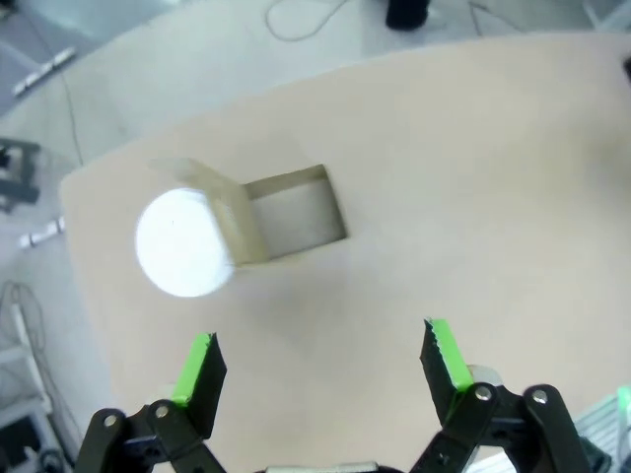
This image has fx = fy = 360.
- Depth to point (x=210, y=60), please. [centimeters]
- about 139.5 centimeters
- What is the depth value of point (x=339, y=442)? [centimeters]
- about 43.8 centimeters
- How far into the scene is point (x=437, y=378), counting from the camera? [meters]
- about 0.114 meters
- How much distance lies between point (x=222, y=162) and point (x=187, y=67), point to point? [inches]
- about 48.7 inches
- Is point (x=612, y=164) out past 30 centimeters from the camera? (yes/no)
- yes
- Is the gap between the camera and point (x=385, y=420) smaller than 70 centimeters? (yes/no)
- yes
